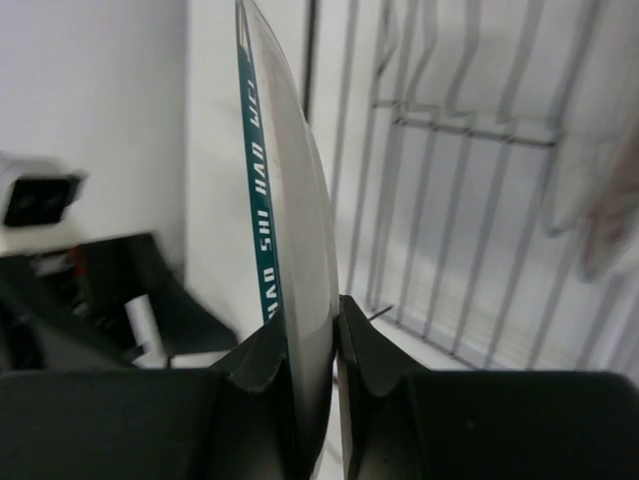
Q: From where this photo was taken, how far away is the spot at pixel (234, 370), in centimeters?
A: 7.6 centimeters
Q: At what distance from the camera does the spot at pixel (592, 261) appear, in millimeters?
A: 271 millimeters
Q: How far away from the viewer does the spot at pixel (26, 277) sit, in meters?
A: 0.224 meters
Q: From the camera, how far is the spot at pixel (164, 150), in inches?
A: 30.4 inches
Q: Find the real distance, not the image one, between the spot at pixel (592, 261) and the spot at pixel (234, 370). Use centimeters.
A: 28.2 centimeters
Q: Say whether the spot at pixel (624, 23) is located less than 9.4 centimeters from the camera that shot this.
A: no
